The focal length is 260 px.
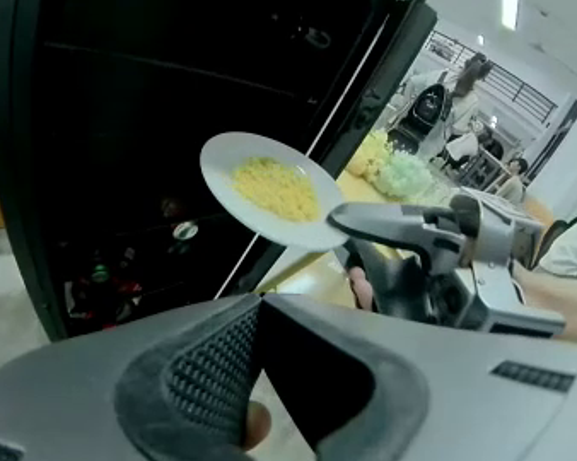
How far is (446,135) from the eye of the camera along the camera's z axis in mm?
1853

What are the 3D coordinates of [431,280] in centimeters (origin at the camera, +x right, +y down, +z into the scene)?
(11.6, 4.5, 20.7)

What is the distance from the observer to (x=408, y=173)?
621 millimetres

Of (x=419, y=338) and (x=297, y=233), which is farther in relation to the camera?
(x=297, y=233)

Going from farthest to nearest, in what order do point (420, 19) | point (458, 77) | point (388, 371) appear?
1. point (458, 77)
2. point (420, 19)
3. point (388, 371)

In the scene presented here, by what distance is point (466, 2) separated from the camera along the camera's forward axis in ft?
7.858

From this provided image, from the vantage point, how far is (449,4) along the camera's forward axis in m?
2.670

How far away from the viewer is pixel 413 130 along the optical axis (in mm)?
1866

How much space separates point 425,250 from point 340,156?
0.194 meters

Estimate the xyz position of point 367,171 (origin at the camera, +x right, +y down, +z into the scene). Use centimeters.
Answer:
(20.8, -14.6, 65.0)

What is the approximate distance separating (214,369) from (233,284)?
1.569 ft

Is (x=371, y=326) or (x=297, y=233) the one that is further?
(x=297, y=233)

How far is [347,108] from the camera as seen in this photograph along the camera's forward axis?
0.306 meters

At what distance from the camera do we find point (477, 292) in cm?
14.8

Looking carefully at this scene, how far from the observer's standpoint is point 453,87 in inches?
62.65

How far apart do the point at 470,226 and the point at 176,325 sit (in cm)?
21.2

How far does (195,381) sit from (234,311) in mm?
30
